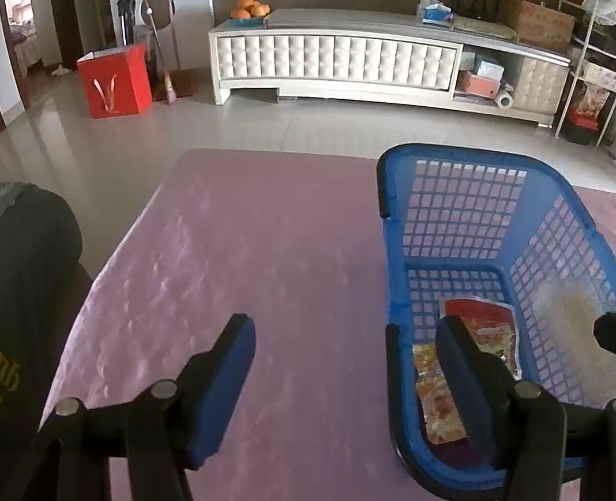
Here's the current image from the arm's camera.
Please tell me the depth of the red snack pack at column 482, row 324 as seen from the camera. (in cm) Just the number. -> 29.5
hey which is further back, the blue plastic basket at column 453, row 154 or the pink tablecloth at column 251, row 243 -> pink tablecloth
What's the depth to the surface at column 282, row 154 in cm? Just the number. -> 50.0
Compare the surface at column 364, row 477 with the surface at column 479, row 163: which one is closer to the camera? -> surface at column 364, row 477
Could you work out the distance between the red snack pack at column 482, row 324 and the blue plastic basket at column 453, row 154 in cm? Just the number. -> 15.8
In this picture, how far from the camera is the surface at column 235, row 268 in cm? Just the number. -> 36.2
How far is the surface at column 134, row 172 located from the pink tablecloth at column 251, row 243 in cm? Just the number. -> 113.3
